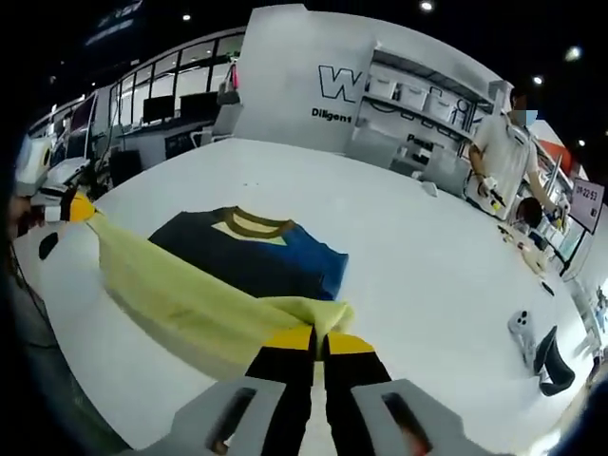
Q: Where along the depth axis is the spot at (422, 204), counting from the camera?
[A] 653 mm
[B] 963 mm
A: A
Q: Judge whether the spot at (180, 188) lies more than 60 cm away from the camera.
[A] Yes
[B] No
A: B
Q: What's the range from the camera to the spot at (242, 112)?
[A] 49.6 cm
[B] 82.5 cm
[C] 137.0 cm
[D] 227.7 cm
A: D
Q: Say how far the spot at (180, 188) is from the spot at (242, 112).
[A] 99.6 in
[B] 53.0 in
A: A
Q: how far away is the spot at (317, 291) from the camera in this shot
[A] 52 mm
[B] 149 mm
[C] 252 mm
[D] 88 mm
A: C
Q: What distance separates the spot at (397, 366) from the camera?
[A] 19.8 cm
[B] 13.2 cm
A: A
